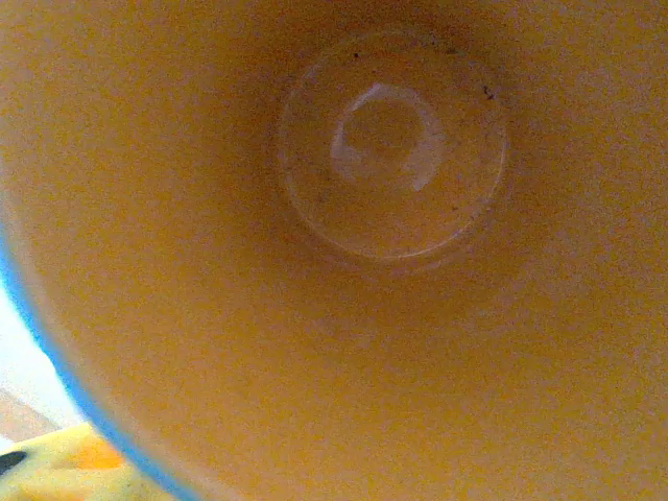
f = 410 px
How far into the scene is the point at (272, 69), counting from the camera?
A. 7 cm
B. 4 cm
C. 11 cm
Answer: C. 11 cm
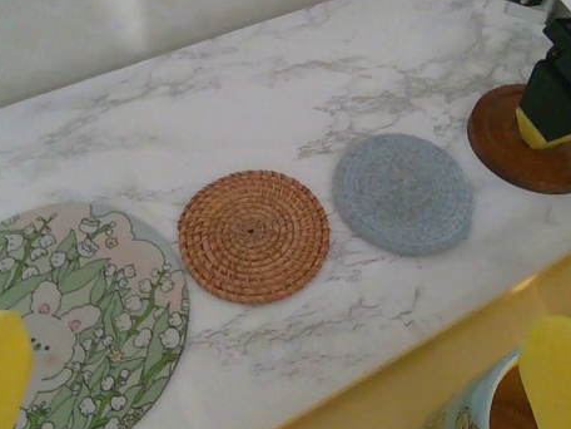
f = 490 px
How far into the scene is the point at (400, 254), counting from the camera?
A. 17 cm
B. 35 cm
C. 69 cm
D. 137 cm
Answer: B. 35 cm
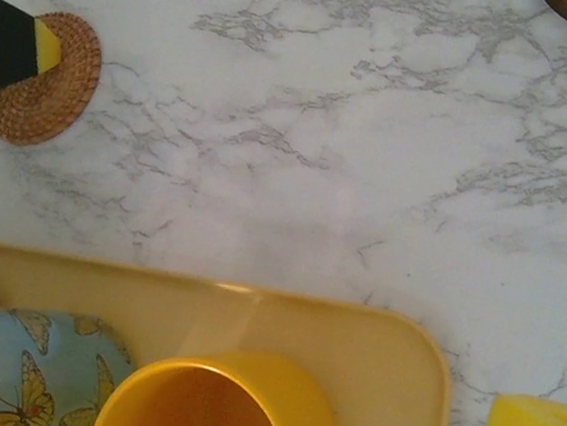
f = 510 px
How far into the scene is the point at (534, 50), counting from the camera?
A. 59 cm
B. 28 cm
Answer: B. 28 cm
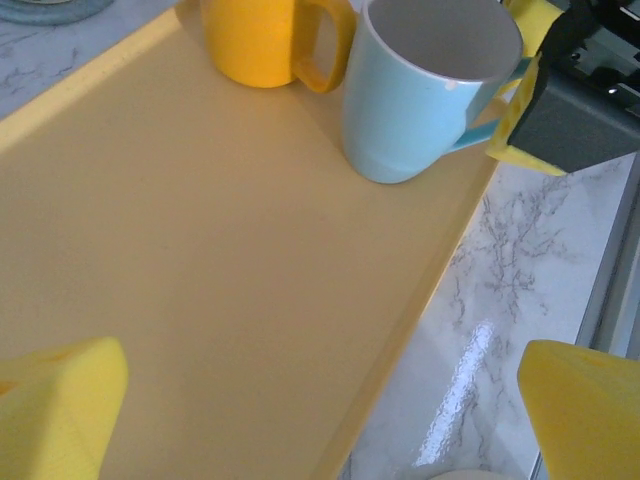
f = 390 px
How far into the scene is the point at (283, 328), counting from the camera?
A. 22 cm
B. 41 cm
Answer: A. 22 cm
